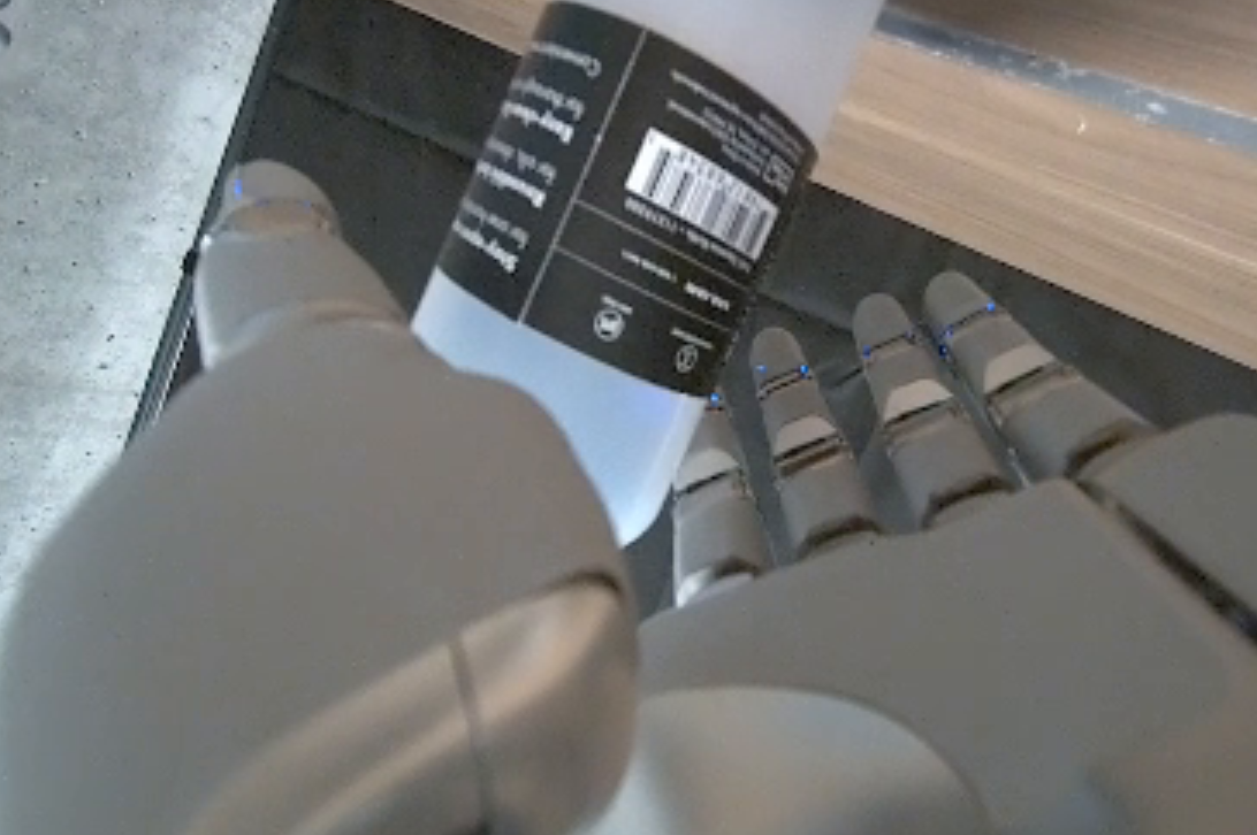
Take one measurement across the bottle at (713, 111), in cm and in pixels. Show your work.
True size ≈ 5.5 cm
Edges: (535, 33), (814, 155)
Apparent size = sqrt((814 - 535)^2 + (155 - 33)^2) = 305 px
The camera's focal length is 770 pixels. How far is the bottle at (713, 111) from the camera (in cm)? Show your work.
Distance = focal length * true size / apparent size = 770 * 5.5 / 305 = 13.9 cm
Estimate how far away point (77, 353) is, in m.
0.878
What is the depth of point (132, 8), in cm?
80.4
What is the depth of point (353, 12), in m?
0.818
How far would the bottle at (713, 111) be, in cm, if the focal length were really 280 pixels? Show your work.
Distance = focal length * true size / apparent size = 280 * 5.5 / 305 = 5.0 cm
